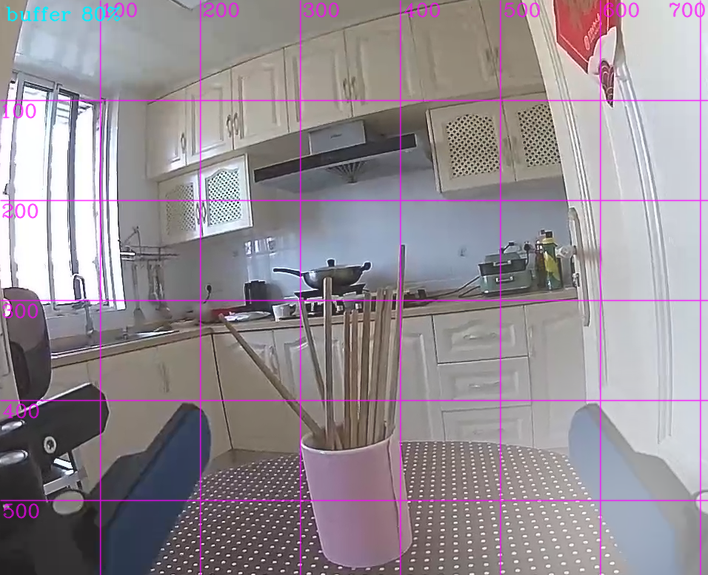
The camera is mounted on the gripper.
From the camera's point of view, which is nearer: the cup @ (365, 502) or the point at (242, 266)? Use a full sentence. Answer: Of the cup @ (365, 502) and the point at (242, 266), the camera is closer to the cup @ (365, 502).
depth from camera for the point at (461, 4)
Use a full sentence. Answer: From the viewpoint of this photo, the point at (461, 4) is 6.4 feet away.
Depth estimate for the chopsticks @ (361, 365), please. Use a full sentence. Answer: The chopsticks @ (361, 365) appears at a camera distance of 1.2 feet.
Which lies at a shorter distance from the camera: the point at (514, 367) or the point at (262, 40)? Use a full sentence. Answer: Weighing the point at (514, 367) against the point at (262, 40) for camera distance, the nearer is the point at (514, 367).
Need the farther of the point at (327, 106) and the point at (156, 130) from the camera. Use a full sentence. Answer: In terms of distance to the camera, between the point at (327, 106) and the point at (156, 130) the larger belongs to the point at (156, 130).
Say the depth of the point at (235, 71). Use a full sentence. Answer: The range from the camera to the point at (235, 71) is 7.9 feet.
